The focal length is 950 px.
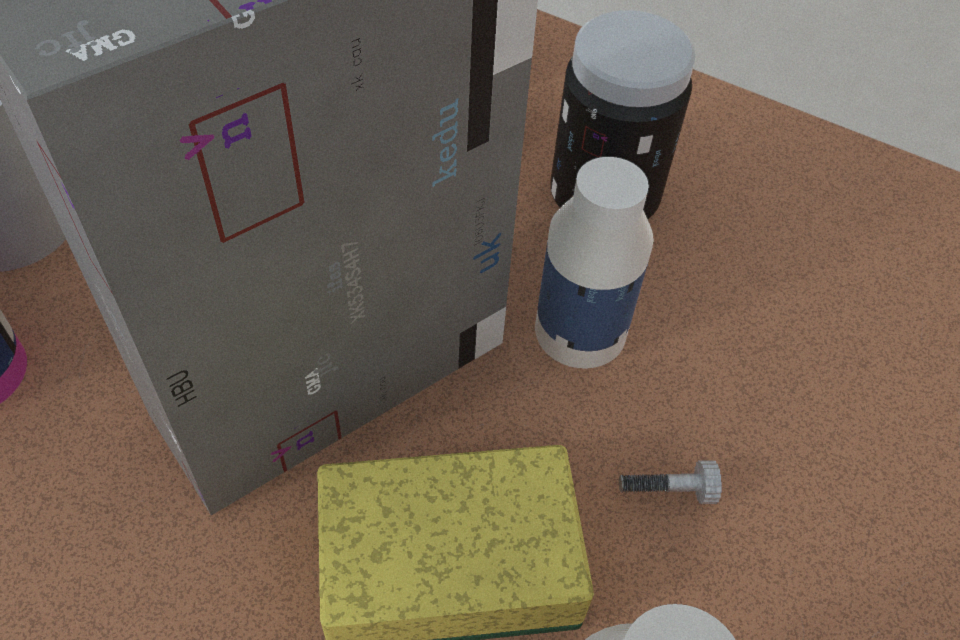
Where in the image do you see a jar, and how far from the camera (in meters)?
(623, 99), 0.447 meters

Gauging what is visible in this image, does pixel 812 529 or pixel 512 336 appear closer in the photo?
pixel 812 529

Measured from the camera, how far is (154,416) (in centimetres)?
41.3

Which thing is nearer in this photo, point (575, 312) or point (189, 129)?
point (189, 129)

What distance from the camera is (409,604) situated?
360 millimetres

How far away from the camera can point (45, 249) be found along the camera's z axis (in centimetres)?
49.5

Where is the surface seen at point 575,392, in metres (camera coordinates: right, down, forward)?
(0.046, 0.035, 0.462)

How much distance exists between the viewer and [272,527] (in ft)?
1.361

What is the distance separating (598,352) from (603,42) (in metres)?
0.148

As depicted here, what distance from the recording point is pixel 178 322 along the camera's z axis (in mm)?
315

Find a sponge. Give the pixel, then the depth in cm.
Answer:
(451, 547), 37.4 cm

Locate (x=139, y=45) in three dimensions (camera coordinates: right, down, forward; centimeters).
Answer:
(-8.5, -6.9, 23.9)

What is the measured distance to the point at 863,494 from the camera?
0.436m

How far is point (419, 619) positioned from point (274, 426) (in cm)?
10.0

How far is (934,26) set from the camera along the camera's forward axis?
2.082m

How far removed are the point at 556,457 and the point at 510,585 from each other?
0.059 m

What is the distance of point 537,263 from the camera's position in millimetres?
508

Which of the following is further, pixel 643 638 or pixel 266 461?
pixel 266 461

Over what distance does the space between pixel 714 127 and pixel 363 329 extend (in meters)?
0.293
